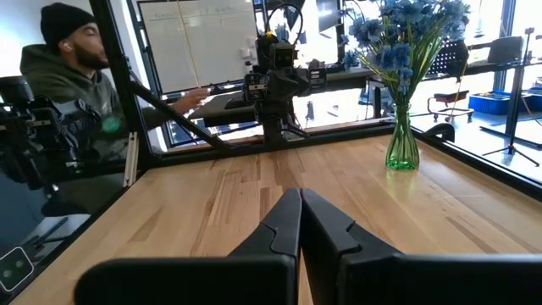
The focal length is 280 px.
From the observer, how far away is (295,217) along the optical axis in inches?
3.08

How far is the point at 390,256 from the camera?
42mm

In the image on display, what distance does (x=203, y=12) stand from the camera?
2.84m

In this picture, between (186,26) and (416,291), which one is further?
(186,26)

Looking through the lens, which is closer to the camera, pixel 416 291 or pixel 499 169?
pixel 416 291

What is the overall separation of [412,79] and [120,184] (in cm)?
68.5

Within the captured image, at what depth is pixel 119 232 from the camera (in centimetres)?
46.6

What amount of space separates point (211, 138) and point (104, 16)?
1.220 feet

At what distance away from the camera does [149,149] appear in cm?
74.4

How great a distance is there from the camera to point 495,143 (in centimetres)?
265.4

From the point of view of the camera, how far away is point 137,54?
9.419ft

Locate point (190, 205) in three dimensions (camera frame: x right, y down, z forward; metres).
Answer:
(-0.164, 0.100, 0.525)

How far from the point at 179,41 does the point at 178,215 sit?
284.7 cm

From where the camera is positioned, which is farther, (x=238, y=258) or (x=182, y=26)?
(x=182, y=26)

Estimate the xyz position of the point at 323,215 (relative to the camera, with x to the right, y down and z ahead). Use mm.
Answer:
(14, 18, 80)

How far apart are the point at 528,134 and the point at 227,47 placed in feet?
10.38

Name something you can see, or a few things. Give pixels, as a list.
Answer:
- seated person [73,93]

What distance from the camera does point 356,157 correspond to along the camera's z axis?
2.107ft
